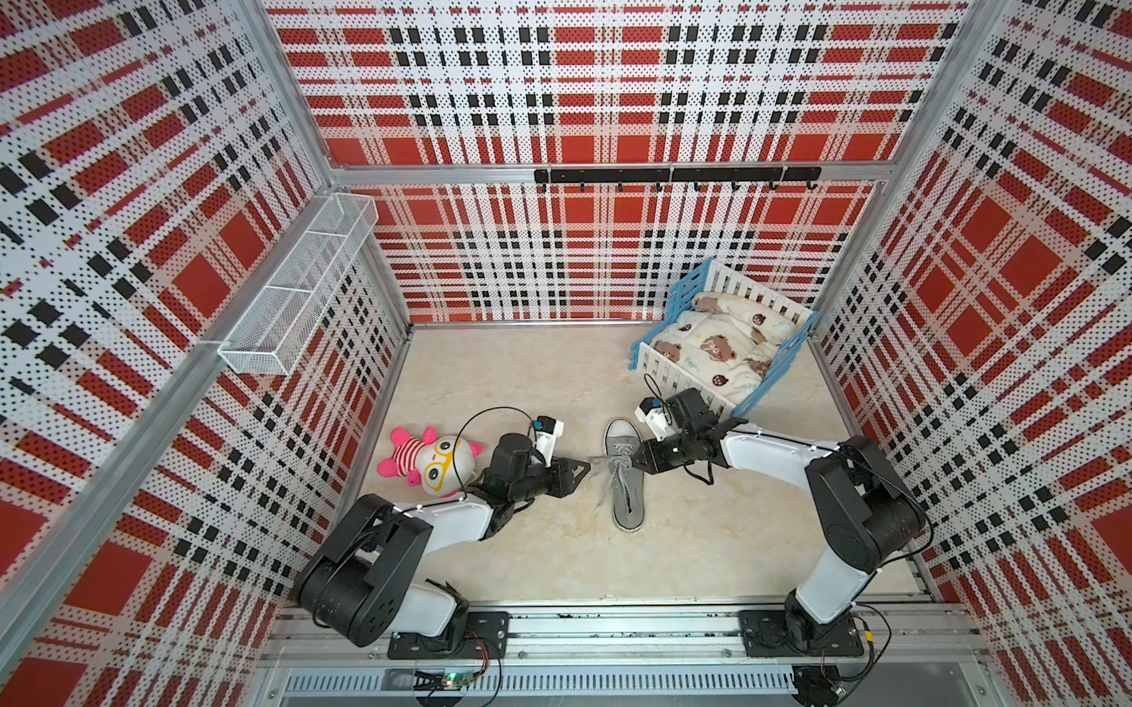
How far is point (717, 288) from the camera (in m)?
1.122
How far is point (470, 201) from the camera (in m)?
0.995
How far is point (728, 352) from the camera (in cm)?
103.1
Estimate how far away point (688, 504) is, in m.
0.907
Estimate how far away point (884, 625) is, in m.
0.665
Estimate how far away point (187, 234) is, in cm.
61.0
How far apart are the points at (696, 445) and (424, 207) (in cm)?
79.8
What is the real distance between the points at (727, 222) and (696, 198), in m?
0.105
